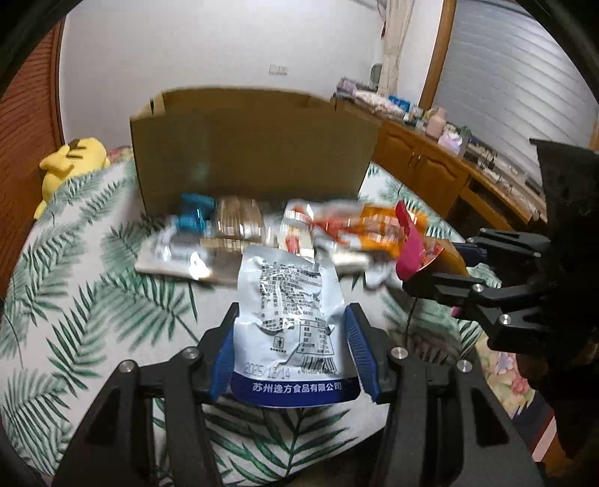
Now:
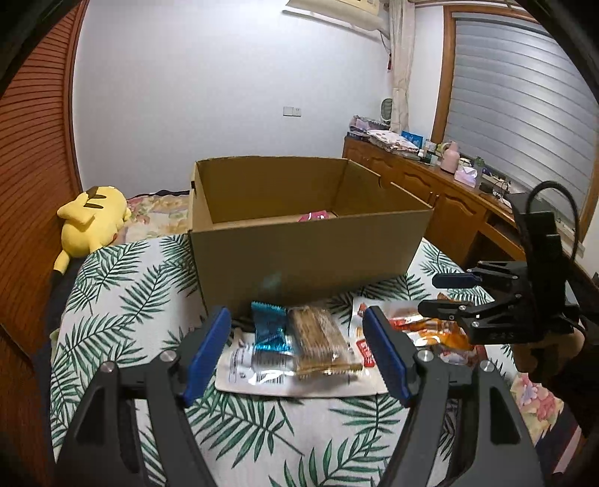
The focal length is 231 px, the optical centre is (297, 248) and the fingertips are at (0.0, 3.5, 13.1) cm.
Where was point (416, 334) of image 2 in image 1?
[355, 236]
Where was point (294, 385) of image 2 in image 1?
[207, 267]
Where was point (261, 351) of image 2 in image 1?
[180, 230]
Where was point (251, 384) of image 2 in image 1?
[165, 262]
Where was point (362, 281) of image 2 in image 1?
[306, 192]
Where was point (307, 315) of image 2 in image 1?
[232, 202]
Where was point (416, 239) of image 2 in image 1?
[365, 156]
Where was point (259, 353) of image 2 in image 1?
[178, 233]
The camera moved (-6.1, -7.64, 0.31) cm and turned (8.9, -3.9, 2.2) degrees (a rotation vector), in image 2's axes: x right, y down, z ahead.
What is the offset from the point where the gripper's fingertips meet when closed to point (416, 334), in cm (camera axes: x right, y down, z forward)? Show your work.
Match in image 1: (355, 236)
Lens distortion: too large to triangulate
Estimated depth: about 22.8 cm
Right of the camera: about 13.8 cm
Down from the camera: about 9.9 cm
From the fingertips = (right, down, depth) - fingertips = (13.8, 9.9, 22.8) - (0.0, 3.5, 13.1) = (13.8, 6.4, 9.7) cm
Would closing now pinch that exact spot? no
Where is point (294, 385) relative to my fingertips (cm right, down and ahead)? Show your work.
Match in image 1: (207, 267)
Lens distortion: too large to triangulate
Estimated depth: about 18.3 cm
Right of the camera: about -0.3 cm
Down from the camera: about 12.4 cm
From the fingertips = (right, down, depth) - fingertips = (-0.3, 12.4, 18.3) - (0.0, 3.5, 13.1) = (-0.3, 8.9, 5.2) cm
Would closing now pinch that exact spot? no
